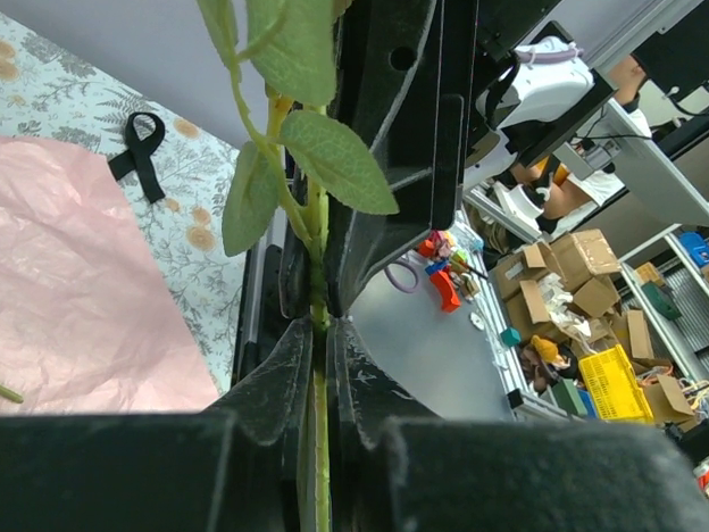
**Is the spot at pixel (640, 136) more than 0.47 metres from where the picture was taken?**
Yes

**How far is the spot at pixel (457, 130) from me, looking through this camera?**
0.181 metres

**Of the two, the spot at pixel (273, 388) and the spot at pixel (572, 325), which is closest to the camera?**
The spot at pixel (273, 388)

